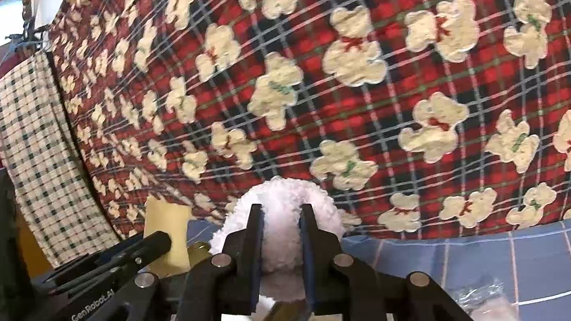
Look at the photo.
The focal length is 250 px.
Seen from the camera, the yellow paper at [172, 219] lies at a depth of 19 cm.
